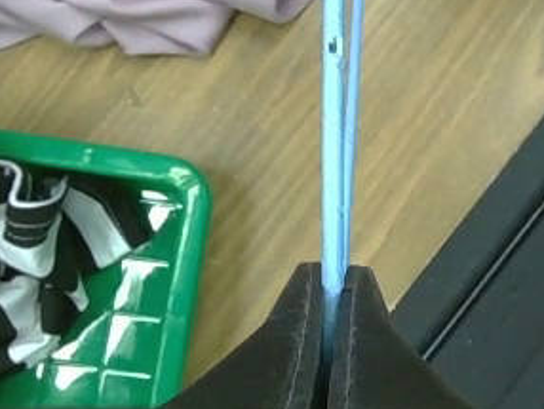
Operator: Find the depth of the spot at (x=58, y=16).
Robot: roughly 13.6 inches
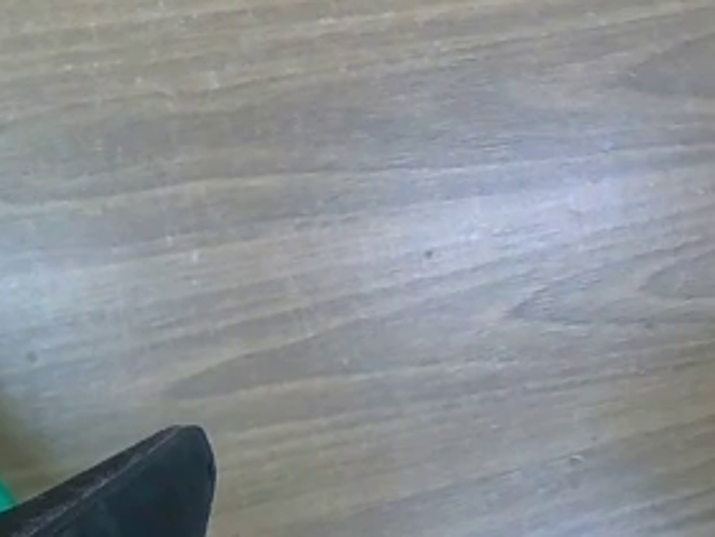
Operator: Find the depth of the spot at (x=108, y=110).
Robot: roughly 11.2 inches
